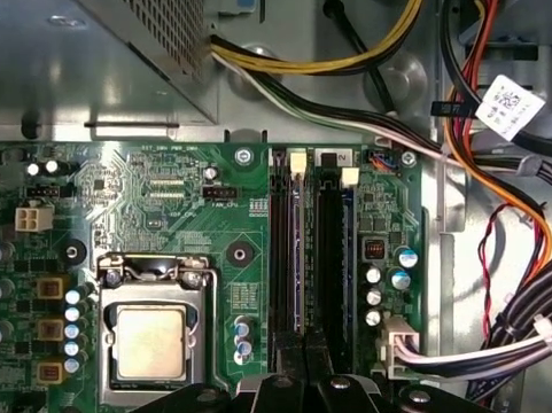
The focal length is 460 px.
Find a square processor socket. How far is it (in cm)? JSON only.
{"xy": [150, 350], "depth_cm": 19.4}
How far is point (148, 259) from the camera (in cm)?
20.0
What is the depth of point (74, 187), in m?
0.20
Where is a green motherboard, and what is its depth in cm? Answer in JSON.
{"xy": [94, 279], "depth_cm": 20.0}
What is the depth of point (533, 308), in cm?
14.1
